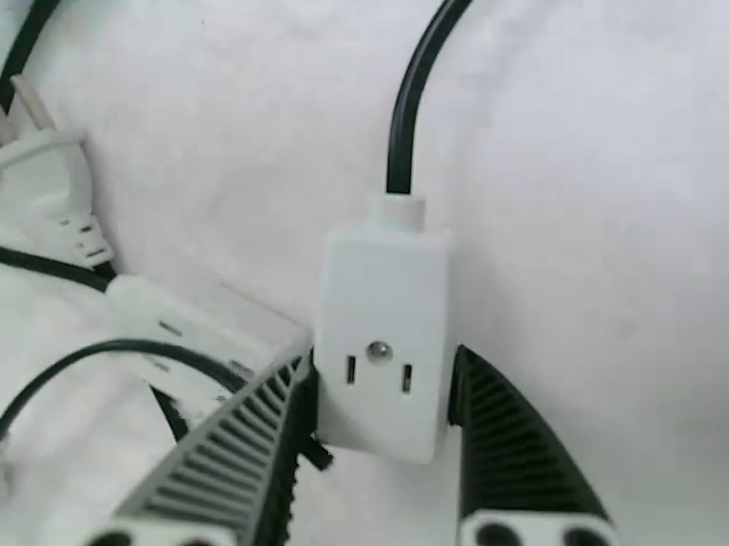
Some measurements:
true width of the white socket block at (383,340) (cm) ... 3
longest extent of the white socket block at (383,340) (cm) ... 5
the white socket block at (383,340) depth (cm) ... 10
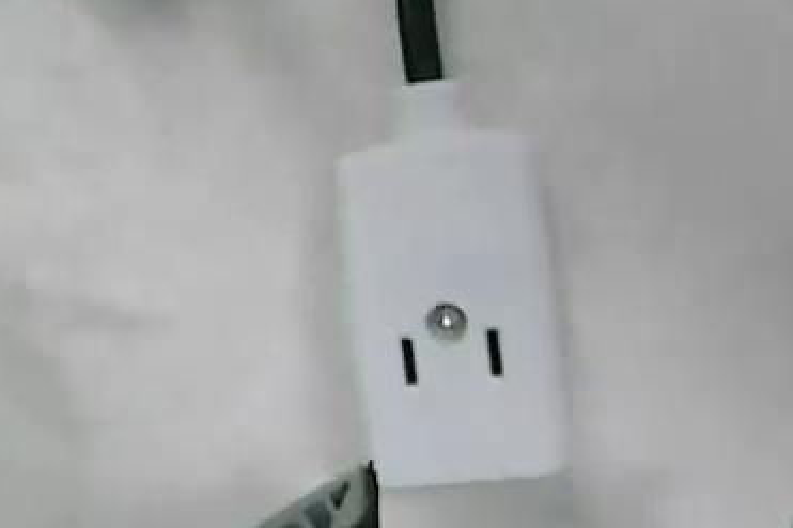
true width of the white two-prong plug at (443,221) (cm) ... 3
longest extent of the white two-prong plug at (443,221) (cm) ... 6
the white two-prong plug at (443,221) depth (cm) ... 14
